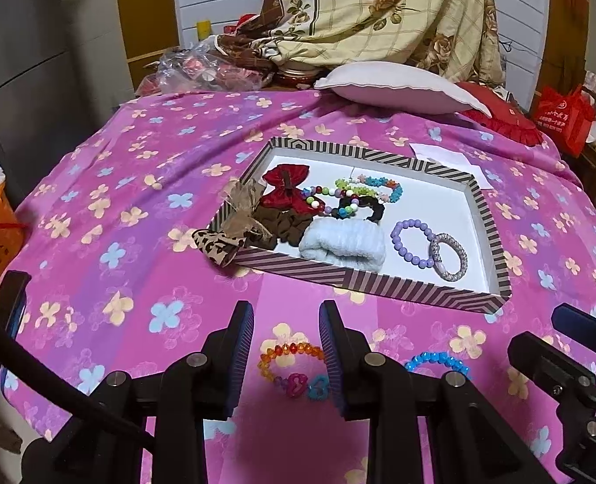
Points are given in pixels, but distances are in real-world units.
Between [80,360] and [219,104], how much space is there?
65.7 cm

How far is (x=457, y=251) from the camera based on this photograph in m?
0.29

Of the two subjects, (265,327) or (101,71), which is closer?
(265,327)

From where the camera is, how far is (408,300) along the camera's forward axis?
9.92 inches

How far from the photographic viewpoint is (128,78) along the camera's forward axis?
1085 mm

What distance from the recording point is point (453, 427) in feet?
0.16

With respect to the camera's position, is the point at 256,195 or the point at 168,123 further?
the point at 168,123

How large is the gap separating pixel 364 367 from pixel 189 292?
0.23 m

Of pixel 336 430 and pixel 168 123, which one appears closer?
pixel 336 430

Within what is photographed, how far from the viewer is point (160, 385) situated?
0.07 metres

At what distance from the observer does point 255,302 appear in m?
0.26

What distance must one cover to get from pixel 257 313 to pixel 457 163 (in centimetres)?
44.4

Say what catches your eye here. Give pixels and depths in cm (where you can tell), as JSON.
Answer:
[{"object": "orange multicolour bracelet", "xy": [292, 347]}, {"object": "white paper", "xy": [450, 159], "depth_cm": 43.7}, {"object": "leopard bow", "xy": [217, 247], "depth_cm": 24.4}, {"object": "purple bracelet", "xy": [402, 247]}, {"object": "striped tray", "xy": [358, 282], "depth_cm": 24.9}, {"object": "white pillow", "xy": [397, 84], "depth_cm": 47.4}]

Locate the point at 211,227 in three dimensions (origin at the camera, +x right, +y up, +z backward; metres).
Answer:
(-0.090, 0.015, -0.273)

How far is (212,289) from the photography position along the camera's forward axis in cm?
26.5

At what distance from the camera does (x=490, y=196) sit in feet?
1.24

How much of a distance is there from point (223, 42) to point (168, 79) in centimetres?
25.5

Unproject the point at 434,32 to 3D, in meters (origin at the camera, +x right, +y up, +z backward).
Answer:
(0.512, 0.764, -0.675)
